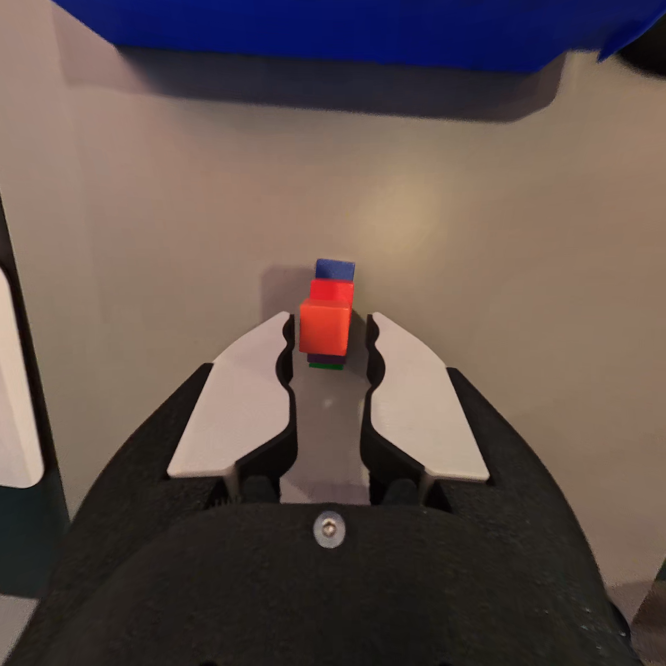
Q: is the camera less than 3in away from the spot at pixel <307, 51>
A: no
Q: What's the distance from my viewpoint to the spot at pixel <44, 455>, in inches?
A: 10.6in
Q: What's the depth of the spot at pixel <378, 622> in this frame, in inches?
A: 1.6in
Q: So which is further, the spot at pixel <573, 429> or the spot at pixel <587, 233>?
A: the spot at pixel <573, 429>
